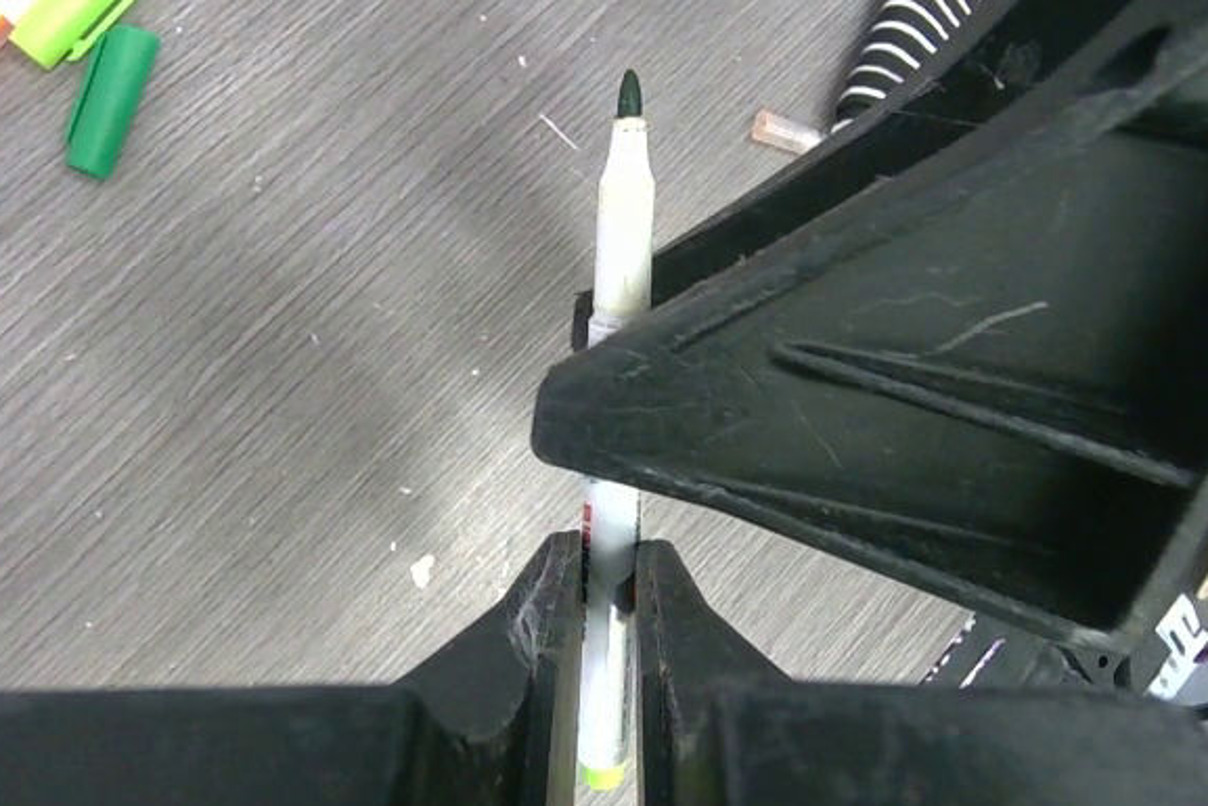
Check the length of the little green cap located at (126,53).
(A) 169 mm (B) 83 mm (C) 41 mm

(C)

